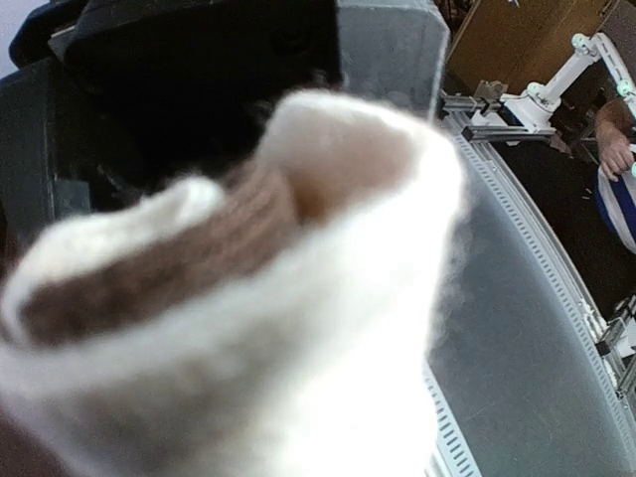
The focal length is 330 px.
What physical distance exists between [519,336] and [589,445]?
258mm

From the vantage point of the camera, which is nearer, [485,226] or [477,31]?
[485,226]

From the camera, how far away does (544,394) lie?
1.347ft

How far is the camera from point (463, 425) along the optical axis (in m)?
0.363

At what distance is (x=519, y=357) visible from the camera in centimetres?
43.3

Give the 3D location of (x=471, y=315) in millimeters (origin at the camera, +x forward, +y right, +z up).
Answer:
(449, 210, -97)

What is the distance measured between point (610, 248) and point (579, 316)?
0.319 m

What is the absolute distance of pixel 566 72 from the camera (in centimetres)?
67.9

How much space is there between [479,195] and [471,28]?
2.450 m

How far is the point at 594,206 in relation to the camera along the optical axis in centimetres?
72.6

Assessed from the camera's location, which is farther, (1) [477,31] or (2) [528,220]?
(1) [477,31]

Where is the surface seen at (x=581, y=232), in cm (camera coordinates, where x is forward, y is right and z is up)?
(65.0, 61.7, 4.0)

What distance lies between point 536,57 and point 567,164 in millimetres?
1658

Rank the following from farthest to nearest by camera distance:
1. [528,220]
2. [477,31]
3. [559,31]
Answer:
1. [477,31]
2. [559,31]
3. [528,220]

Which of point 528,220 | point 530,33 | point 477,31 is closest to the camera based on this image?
point 528,220

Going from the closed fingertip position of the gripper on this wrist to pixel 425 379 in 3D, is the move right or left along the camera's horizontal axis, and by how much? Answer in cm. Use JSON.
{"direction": "right", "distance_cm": 12.3}

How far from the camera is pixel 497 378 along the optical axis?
40.7cm

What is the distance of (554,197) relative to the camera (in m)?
0.680

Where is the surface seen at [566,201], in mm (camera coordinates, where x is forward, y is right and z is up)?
(693, 607, 119)

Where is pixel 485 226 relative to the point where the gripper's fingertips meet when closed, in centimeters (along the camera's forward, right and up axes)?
(45.7, 28.1, 9.3)

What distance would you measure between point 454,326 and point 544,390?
197 millimetres

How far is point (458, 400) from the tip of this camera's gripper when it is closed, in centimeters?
36.2

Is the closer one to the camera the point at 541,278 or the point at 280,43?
the point at 280,43

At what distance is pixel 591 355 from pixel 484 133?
52.9 centimetres

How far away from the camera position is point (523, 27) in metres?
1.766

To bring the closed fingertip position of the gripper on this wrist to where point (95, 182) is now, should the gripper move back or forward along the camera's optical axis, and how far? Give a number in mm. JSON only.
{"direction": "back", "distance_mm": 33}

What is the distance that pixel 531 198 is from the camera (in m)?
0.641
